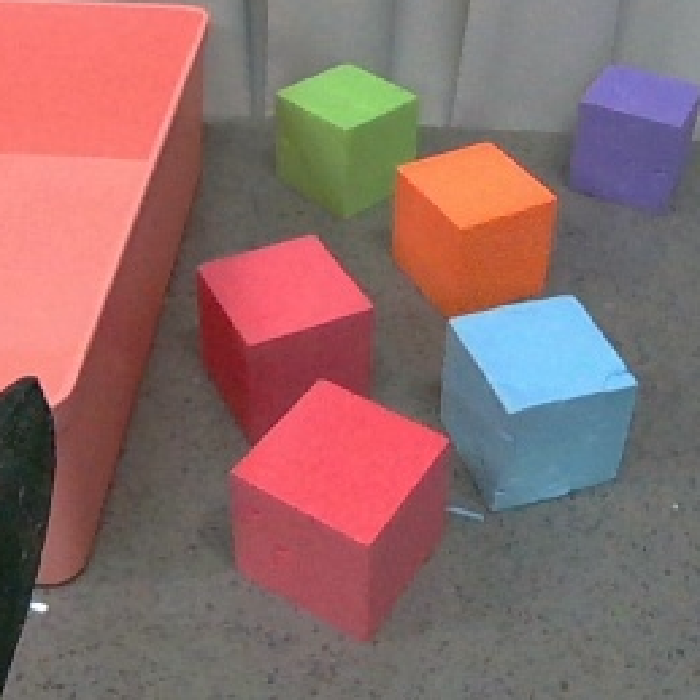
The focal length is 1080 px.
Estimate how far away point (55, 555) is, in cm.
39.6
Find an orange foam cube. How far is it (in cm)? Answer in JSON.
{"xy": [471, 220], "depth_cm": 53.0}
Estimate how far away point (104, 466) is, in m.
0.426
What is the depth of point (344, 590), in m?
0.385
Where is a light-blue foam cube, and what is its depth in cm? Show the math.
Pixel: (539, 404)
Edge pixels: (514, 302), (562, 494)
Size in the image = sqrt((562 - 514)^2 + (494 - 302)^2) = 198 px
True size ≈ 8.3 cm
Depth = focal length * true size / size in the image = 1080 * 8.3 / 198 = 45.3 cm
